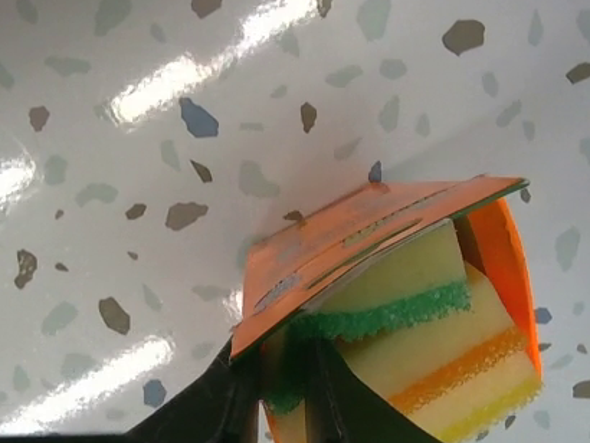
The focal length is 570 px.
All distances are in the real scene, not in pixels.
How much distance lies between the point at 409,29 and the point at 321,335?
17.2 centimetres

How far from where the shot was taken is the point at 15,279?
265 mm

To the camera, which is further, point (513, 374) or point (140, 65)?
point (140, 65)

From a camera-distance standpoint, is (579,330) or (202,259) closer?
(202,259)

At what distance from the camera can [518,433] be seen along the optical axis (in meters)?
0.301

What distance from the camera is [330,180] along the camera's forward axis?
0.878 feet

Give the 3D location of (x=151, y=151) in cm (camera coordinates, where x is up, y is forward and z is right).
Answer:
(3.1, 25.9, -6.5)

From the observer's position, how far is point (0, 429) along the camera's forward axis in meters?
0.278

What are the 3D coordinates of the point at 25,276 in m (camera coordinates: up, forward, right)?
(-0.026, 0.266, -0.129)

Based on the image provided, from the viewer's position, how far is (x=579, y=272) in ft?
0.937

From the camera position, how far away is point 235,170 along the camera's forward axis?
0.864ft

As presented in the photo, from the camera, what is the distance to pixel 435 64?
261 mm

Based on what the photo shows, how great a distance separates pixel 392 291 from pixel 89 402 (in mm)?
203

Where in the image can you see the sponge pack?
(370, 229)

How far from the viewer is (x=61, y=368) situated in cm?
27.6

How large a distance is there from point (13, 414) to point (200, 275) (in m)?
0.123

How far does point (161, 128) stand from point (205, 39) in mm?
43

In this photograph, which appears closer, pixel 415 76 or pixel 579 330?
pixel 415 76
